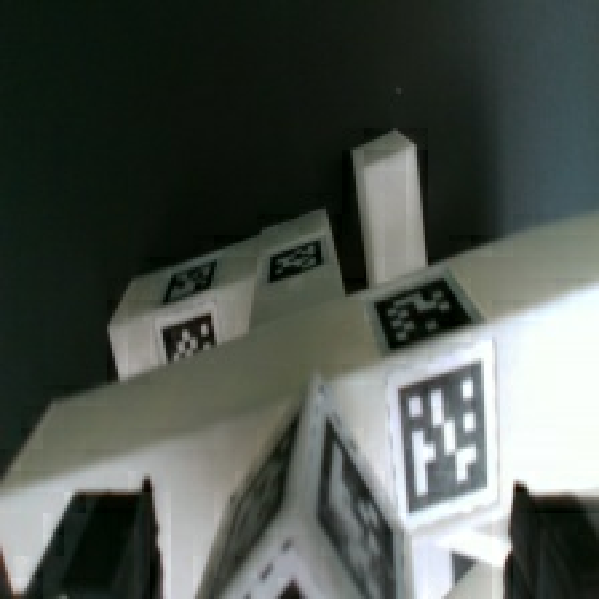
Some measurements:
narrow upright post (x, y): (391, 209)
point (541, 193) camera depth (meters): 0.197
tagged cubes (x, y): (402, 429)
